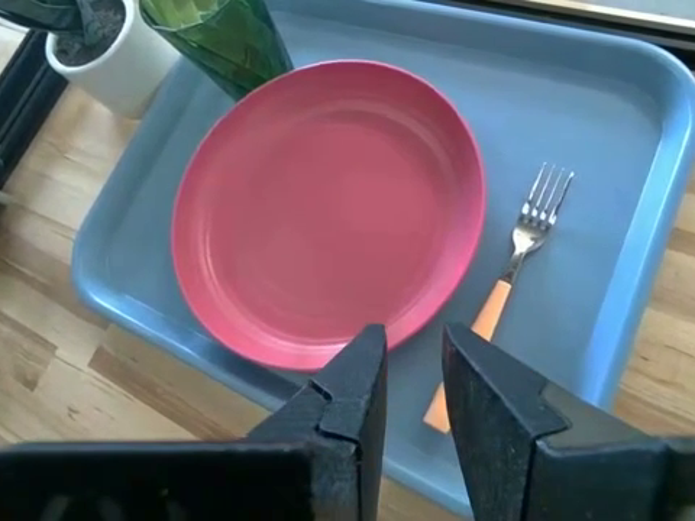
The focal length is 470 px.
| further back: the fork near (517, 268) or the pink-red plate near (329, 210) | The pink-red plate |
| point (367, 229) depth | 37.3 cm |
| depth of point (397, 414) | 33.1 cm |
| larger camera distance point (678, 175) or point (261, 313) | Point (261, 313) |
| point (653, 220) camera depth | 29.9 cm |
